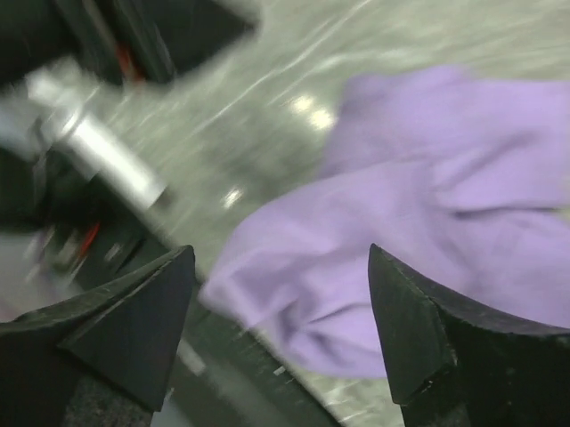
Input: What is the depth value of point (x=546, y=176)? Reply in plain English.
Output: About 0.288 metres.
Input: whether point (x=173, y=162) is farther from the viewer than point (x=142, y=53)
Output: yes
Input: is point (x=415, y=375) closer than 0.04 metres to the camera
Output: no
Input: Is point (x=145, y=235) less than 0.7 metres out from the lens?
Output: yes
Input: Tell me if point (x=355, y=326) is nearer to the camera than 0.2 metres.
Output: no
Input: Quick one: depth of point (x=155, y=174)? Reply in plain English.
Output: That's 0.417 metres.
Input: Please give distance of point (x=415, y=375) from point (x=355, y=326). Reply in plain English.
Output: 0.236 metres or so.
